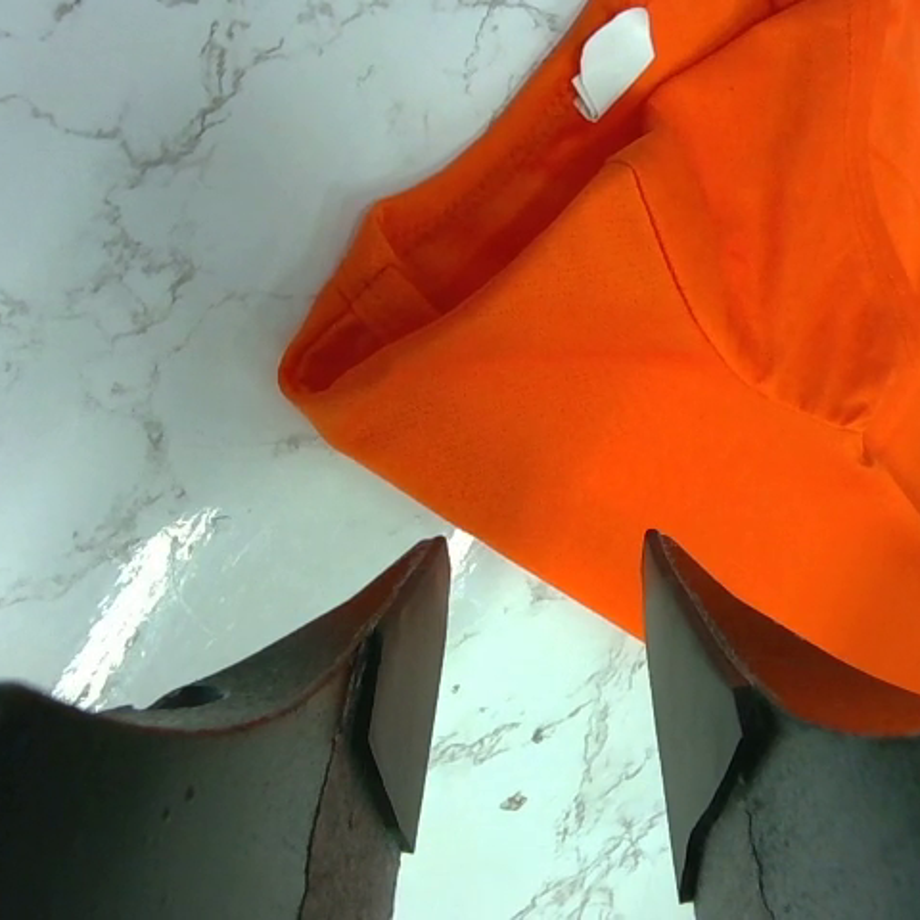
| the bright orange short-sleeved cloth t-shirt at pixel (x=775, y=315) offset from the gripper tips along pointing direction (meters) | 0.122 |
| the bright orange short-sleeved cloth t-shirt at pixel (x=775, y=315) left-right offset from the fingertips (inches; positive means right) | 3.1 |
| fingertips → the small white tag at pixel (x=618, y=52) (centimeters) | 13.5 |
